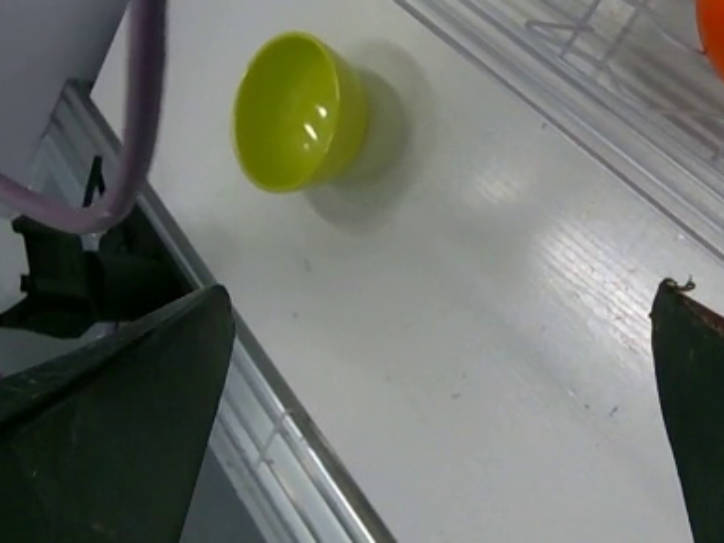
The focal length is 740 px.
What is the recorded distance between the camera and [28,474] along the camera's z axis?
90 mm

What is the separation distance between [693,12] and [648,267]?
0.14 meters

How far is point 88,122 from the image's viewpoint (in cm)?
81.2

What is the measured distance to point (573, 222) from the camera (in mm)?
415

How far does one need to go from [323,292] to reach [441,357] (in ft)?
0.39

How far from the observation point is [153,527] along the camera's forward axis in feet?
0.40

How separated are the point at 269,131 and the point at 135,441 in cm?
45.8

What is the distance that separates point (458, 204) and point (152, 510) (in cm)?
37.4

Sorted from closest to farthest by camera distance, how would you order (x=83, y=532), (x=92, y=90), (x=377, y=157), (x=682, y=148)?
(x=83, y=532) < (x=682, y=148) < (x=377, y=157) < (x=92, y=90)

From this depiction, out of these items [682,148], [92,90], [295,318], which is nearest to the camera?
[682,148]

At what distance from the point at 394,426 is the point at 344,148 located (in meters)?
0.19

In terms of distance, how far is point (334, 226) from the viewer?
55.5 centimetres

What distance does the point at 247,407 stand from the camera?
0.62 metres

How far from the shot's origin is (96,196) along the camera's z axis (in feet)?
2.58

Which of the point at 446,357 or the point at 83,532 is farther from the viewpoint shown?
the point at 446,357

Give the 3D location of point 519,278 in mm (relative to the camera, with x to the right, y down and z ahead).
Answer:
(96, 5, 442)

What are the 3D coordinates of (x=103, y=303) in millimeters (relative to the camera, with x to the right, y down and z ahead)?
(-212, 25, 645)

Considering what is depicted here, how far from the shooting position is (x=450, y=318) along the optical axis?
47.9cm

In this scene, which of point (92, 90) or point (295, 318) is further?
point (92, 90)

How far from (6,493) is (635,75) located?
0.38 m

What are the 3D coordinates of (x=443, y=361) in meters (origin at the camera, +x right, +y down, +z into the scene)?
(0.054, 0.058, 0.482)

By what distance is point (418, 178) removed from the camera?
49.8 cm

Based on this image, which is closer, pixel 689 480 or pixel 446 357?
pixel 689 480
